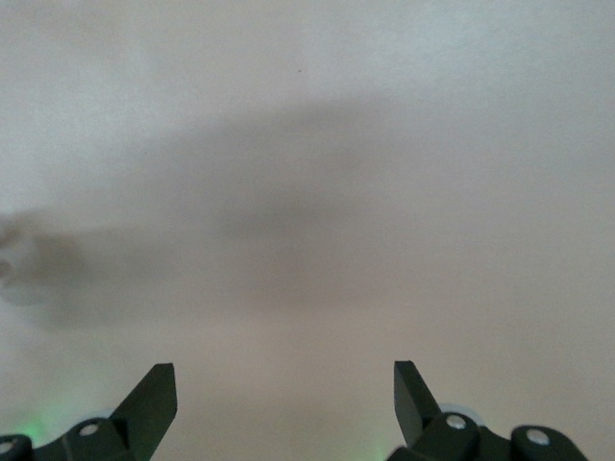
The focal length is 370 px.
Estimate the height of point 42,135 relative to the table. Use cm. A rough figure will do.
0 centimeters

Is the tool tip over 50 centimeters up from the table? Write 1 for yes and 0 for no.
0

